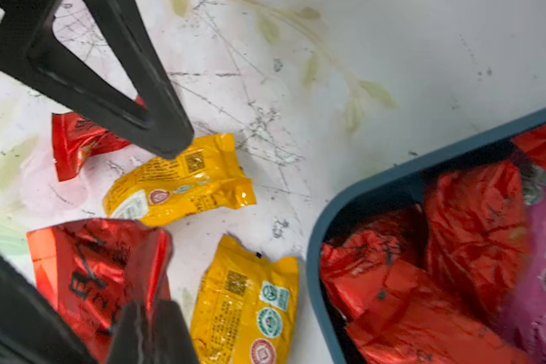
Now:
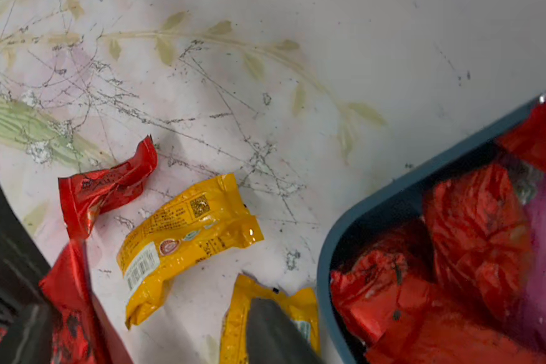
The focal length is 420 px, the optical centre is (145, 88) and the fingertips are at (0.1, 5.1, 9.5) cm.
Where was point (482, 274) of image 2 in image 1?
[477, 268]
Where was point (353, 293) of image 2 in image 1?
[340, 268]
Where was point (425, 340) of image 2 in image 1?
[409, 323]
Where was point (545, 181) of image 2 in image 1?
out of view
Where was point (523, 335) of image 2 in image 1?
[506, 332]
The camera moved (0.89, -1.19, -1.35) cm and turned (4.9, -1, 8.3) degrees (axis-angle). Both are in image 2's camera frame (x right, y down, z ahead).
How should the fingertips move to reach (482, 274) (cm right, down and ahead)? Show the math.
Match in image 1: (477, 268)
Lens distortion: small
Without the rotation = (477, 268) rotated by (-4.9, 1, -8.3) degrees = (528, 261)
Shift in x = 528 − 482 = 46 px
Pixels from centre = 528 − 145 = 383 px
Depth = (focal length × move right − pixels from centre × move ahead) ÷ shift = (420 × 0.89 − 383 × (-1.35)) ÷ 46 = (373.8 − (-517.05)) ÷ 46 = 890.85 ÷ 46 = 19.4 cm
Right of the camera ≈ 15.6 cm
Down from the camera ≈ 8.1 cm
From the fingertips = (right, down, depth) − fingertips = (15.6, 8.1, 19.4) − (0.1, 5.1, 9.5) = (15.5, 3.0, 9.9) cm
If I closed now, would that point be between the fingertips? no
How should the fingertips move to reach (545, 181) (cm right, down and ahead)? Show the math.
Match in image 1: out of view, so can't triangulate
Depth ≈ 22.9 cm
Right of the camera ≈ 21.9 cm
Down from the camera ≈ 4.8 cm
From the fingertips = (right, down, depth) − fingertips = (21.9, 4.8, 22.9) − (0.1, 5.1, 9.5) = (21.8, -0.3, 13.4) cm
If I closed now, would that point be between the fingertips? no
